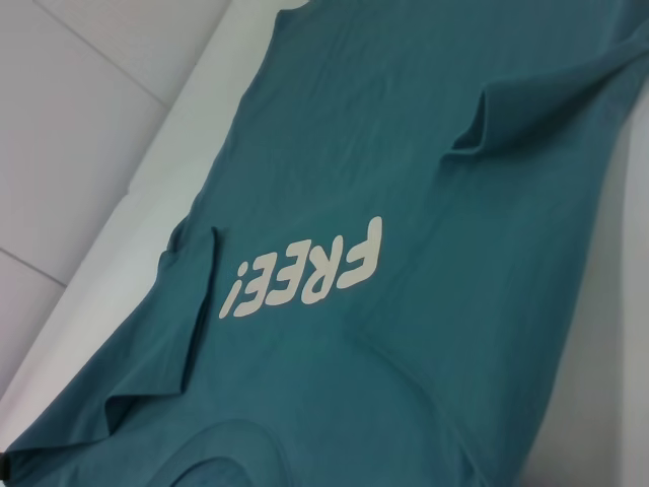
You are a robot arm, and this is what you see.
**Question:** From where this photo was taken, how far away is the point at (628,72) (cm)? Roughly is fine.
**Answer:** 32 centimeters

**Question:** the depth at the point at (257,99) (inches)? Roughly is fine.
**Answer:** 31 inches

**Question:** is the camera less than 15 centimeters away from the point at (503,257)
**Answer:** No

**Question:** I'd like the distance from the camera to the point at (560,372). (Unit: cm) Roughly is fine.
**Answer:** 26 centimeters

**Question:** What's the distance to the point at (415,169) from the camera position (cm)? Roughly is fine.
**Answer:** 41 centimeters

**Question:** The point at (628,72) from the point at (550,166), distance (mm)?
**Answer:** 63 millimeters

